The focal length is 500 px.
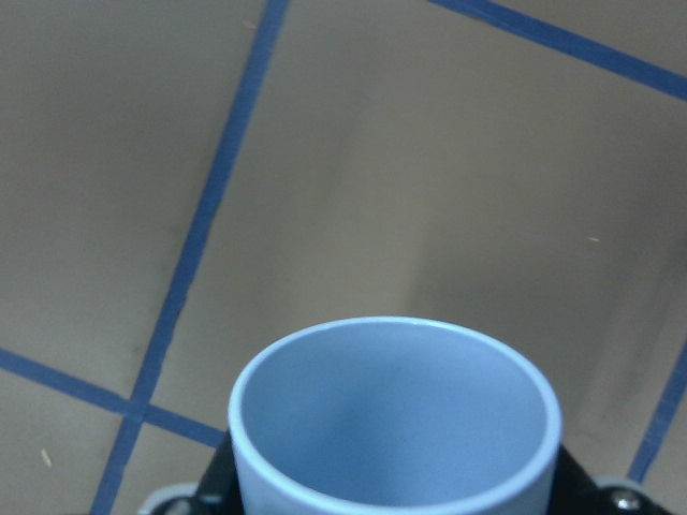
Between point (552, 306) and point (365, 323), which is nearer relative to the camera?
point (365, 323)

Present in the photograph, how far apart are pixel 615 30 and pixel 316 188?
0.156 metres

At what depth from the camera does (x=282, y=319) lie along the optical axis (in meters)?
0.244

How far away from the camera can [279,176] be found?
0.781ft

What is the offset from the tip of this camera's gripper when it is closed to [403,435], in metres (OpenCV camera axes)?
(0.006, -0.003, -0.005)

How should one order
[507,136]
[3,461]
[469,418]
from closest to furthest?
[469,418]
[507,136]
[3,461]

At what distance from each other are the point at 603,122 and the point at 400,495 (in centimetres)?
18.8

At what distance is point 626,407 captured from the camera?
0.801 feet

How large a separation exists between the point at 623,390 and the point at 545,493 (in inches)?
5.91

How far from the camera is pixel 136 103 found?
0.776 ft

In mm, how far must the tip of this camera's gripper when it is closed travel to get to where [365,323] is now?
37

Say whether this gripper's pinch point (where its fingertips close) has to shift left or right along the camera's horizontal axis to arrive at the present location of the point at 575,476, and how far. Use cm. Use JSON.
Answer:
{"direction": "right", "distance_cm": 4.1}

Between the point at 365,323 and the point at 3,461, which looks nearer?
the point at 365,323

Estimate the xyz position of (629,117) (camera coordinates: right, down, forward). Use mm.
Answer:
(133, -66, 232)

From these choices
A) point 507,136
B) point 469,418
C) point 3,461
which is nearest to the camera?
point 469,418

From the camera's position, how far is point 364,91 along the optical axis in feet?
0.766

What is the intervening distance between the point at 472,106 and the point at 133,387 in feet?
0.704

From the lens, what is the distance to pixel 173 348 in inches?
9.70

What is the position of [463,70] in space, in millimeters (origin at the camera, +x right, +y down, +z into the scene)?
(55, -88, 231)

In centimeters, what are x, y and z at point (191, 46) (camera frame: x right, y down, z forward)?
(-7.2, -10.0, 23.4)

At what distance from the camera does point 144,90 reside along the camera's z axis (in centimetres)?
23.6

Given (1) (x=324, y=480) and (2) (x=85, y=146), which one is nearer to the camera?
(1) (x=324, y=480)

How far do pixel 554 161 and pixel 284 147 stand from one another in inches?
5.01

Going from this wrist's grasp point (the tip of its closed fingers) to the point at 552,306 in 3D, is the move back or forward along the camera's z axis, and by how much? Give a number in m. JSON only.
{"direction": "forward", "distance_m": 0.080}

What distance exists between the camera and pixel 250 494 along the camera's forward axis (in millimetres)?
115

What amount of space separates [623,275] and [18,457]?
31.5cm

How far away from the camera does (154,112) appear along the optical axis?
23.7cm
